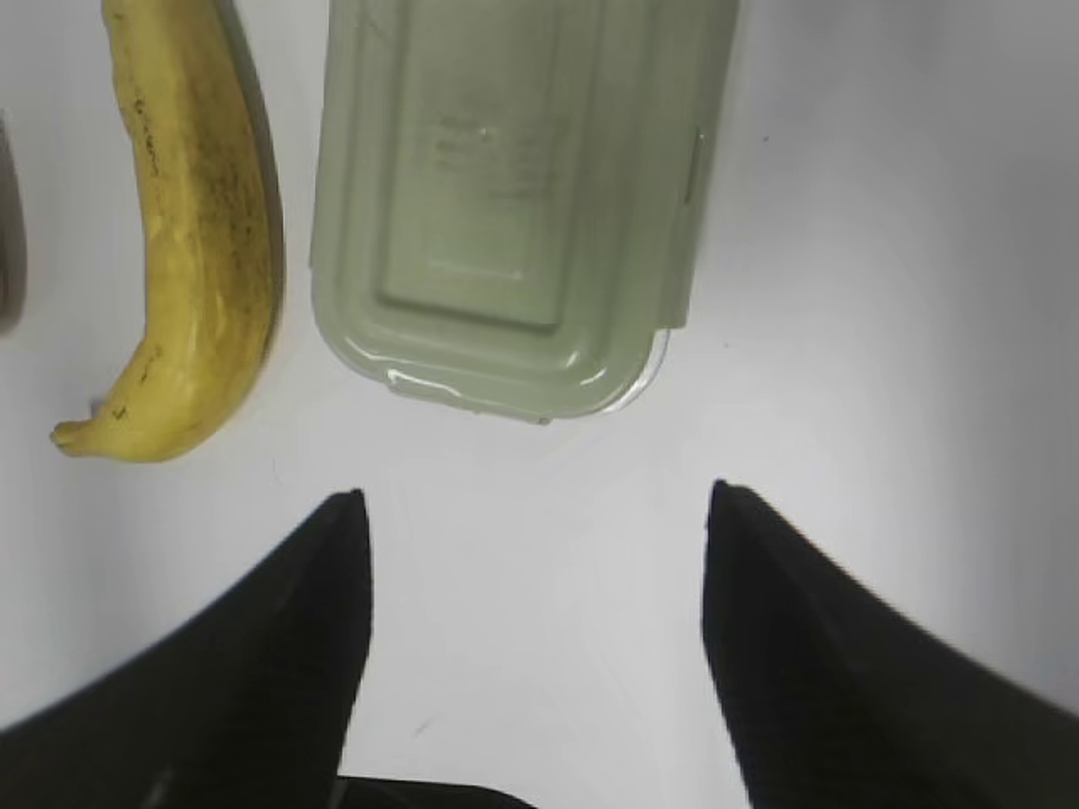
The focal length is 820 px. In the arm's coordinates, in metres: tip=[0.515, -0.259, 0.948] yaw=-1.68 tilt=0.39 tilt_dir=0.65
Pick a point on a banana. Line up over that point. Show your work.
Banana: pixel (211, 277)
Going straight down, the gripper lands at: (654, 383)
Gap right in the picture ≈ -0.141 m
Gap up in the picture ≈ 0.034 m
Picture right, in the arm's axes = (cos(yaw), sin(yaw)) = (cos(-1.68), sin(-1.68)) = (-0.109, -0.994)
Picture up, in the arm's axes = (-sin(yaw), cos(yaw)) = (0.994, -0.109)
Move = gap right * picture right + gap up * picture up = -0.141 * (-0.109, -0.994) + 0.034 * (0.994, -0.109) = (0.049, 0.136) m
New position = tip + move = (0.515, -0.259) + (0.049, 0.136) = (0.564, -0.123) m
Distance to move = sqrt(0.049^2 + 0.136^2) = 0.145 m
Lined up before moving (within 0.02 m)? 0.145 >= 0.02, so no
